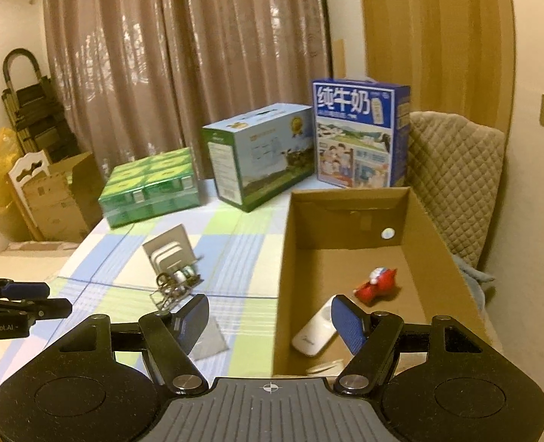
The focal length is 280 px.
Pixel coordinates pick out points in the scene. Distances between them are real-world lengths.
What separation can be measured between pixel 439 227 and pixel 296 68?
1.102m

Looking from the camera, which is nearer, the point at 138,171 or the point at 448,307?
the point at 448,307

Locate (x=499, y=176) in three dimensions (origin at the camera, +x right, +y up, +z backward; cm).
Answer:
(68.8, 14.3, -64.9)

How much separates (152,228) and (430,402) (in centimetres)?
70.9

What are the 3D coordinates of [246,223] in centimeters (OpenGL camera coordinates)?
(-5.8, -0.5, -64.6)

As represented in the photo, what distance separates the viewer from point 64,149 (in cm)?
162.4

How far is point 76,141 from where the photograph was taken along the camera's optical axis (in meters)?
1.723

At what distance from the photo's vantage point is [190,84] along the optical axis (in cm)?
141.1

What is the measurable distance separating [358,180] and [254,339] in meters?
0.468

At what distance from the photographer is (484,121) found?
63.6cm

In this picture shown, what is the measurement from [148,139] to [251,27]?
93.8 cm

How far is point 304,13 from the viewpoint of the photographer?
120.6 cm

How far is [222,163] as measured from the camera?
654 millimetres

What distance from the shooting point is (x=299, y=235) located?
0.522 m

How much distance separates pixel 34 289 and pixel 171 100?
5.037ft

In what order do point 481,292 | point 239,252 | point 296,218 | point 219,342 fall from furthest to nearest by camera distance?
point 481,292 > point 239,252 > point 296,218 > point 219,342

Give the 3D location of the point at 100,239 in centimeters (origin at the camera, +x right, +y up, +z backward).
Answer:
(-45.4, -4.4, -65.3)

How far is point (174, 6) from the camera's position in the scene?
114.5cm

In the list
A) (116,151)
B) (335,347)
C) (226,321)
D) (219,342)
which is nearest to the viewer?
(335,347)

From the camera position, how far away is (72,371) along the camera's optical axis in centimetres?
4.9

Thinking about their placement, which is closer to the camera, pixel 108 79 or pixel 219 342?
pixel 219 342

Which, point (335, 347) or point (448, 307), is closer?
point (448, 307)

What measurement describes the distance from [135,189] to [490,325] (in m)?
1.074
